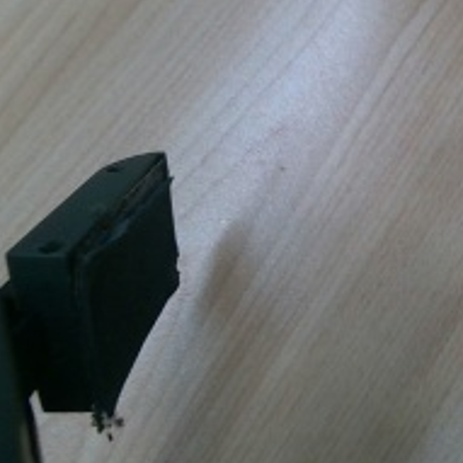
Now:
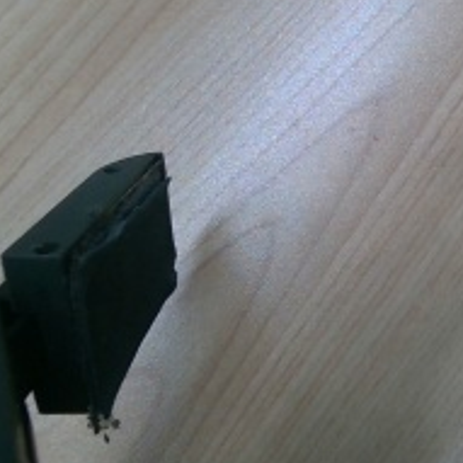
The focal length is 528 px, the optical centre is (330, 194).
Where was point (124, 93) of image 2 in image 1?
[38, 142]
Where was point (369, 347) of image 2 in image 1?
[284, 373]
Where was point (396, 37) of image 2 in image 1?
[299, 67]
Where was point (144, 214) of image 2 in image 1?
on the gripper
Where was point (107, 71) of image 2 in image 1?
[21, 122]
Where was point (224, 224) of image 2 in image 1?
hidden
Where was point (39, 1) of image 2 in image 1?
out of view
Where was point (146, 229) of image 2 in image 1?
on the gripper
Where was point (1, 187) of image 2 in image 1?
out of view
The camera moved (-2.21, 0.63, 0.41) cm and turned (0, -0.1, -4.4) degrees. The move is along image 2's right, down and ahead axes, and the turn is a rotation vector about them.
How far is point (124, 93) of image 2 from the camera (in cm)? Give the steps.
Match in image 1: (38, 142)
Lens distortion: small
Corrected for the turn = (38, 142) rotated by (0, 0.1, 4.4) degrees = (44, 120)
Parallax in x = 44 − 124 = -80 px
Pixels from centre = 44 − 330 = -286 px
Depth = (focal length × move right − pixels from centre × move ahead) ÷ parallax = (528 × (-2.21) − (-286) × 0.41) ÷ (-80) = (-1166.88 − (-117.26)) ÷ (-80) = -1049.62 ÷ (-80) = 13.1 cm
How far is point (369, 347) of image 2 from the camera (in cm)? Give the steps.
Match in image 1: (284, 373)
Lens distortion: small
Corrected for the turn = (284, 373) rotated by (0, 0.1, 4.4) degrees = (271, 369)
Parallax in x = 271 − 369 = -98 px
Pixels from centre = 271 − 330 = -59 px
Depth = (focal length × move right − pixels from centre × move ahead) ÷ parallax = (528 × (-2.21) − (-59) × 0.41) ÷ (-98) = (-1166.88 − (-24.19)) ÷ (-98) = -1142.69 ÷ (-98) = 11.7 cm
